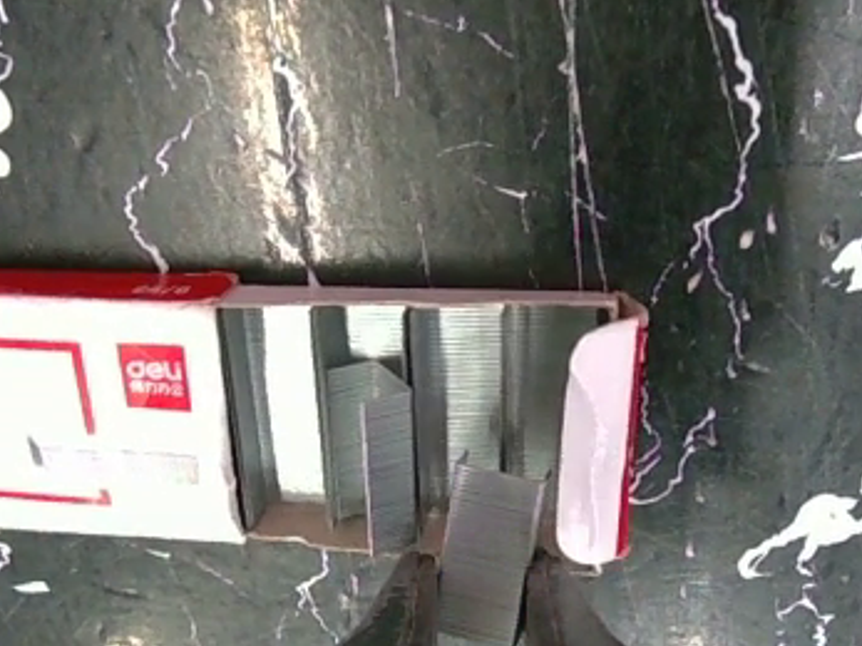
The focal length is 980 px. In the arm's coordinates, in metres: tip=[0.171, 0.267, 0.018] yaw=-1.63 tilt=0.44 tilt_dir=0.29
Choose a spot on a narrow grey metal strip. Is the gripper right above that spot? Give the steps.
Narrow grey metal strip: pixel (493, 523)
Spot straight below the gripper: (487, 584)
Error right in the image ≈ 0.002 m
Error up in the image ≈ 0.014 m
Image right, in the arm's axes = (cos(yaw), sin(yaw)) = (cos(-1.63), sin(-1.63)) = (-0.059, -0.998)
Image up, in the arm's axes = (-sin(yaw), cos(yaw)) = (0.998, -0.059)
Move = error right × image right + error up × image up = 0.002 × (-0.059, -0.998) + 0.014 × (0.998, -0.059) = (0.014, -0.003) m
Goal = tip + move = (0.171, 0.267) + (0.014, -0.003) = (0.185, 0.264) m
Length of the move = √(0.014² + (-0.003)²) = 0.014 m
Lined up (within 0.02 m)? 0.014 < 0.02, so yes
